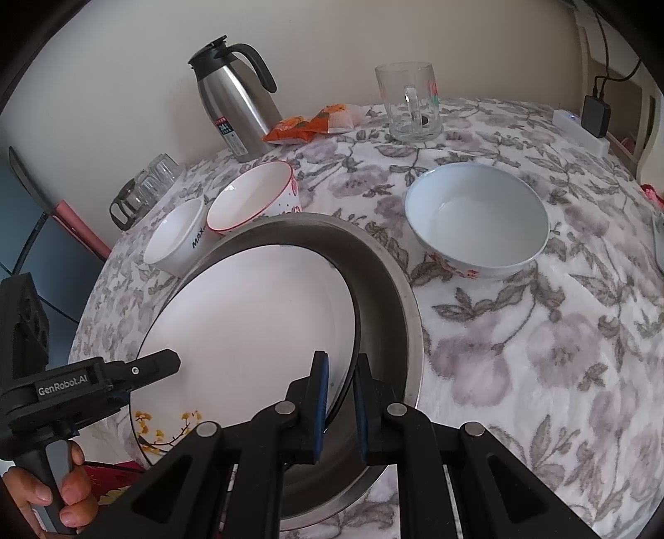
what is distance of the surface at [151, 314] to the camera
No need to be exact. Tell me briefly. Answer: Approximately 31 centimeters.
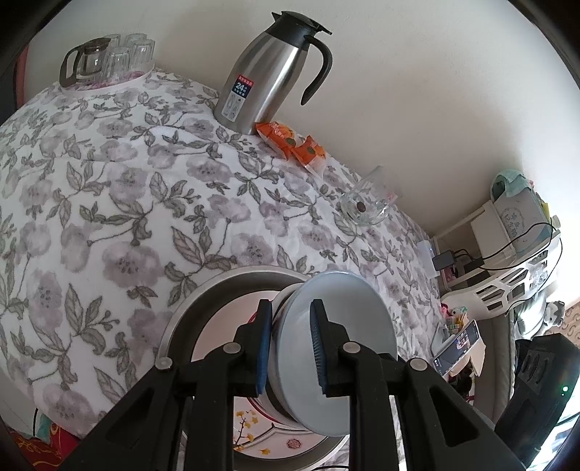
what is distance of the surface at [135, 348] to the camera
No need to be exact. Tell me briefly. Answer: Approximately 18 centimeters.
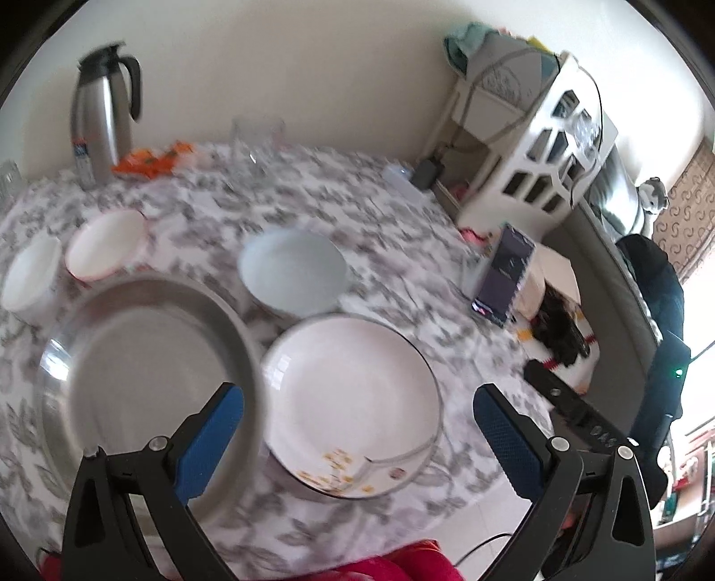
what is distance of the surface at [337, 78] to the camera
No need to be exact. Tell me briefly. Answer: Approximately 44 centimeters.
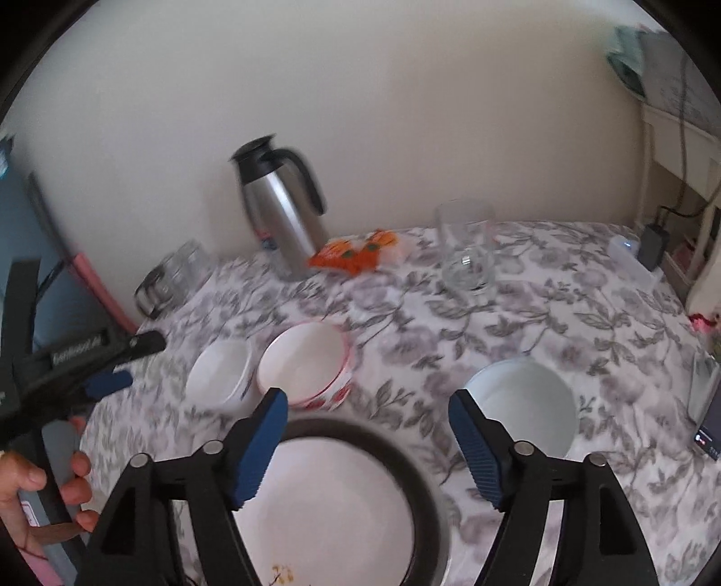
what is distance of the surface at [202, 520] to the camera
No need to be exact. Tell me briefly. Answer: Approximately 5 centimeters.
